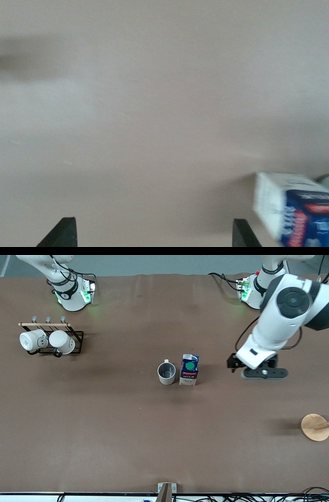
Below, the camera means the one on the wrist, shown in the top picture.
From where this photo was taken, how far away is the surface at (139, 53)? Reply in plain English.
From the viewpoint of this photo, the surface at (139, 53) is 451 mm away.
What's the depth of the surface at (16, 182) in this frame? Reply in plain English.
In camera coordinates, the surface at (16, 182) has a depth of 482 mm.
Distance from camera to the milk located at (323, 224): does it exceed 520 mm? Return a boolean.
false
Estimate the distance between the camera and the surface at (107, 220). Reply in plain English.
The surface at (107, 220) sits 476 mm from the camera.
